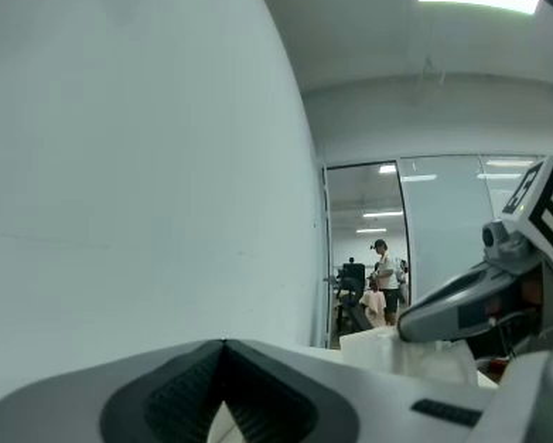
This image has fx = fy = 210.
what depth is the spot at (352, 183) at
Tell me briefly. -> It's roughly 2654 mm from the lens.
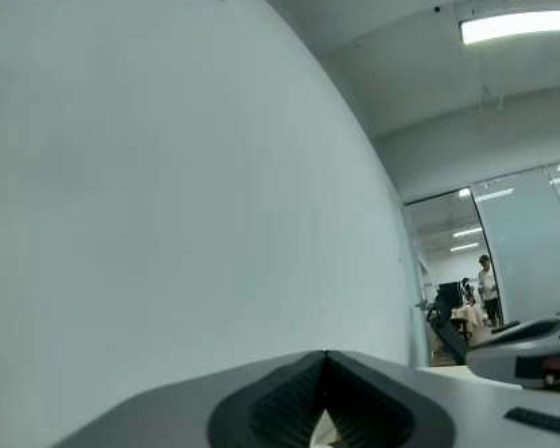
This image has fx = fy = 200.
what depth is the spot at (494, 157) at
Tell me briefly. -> It's roughly 1495 mm from the lens.
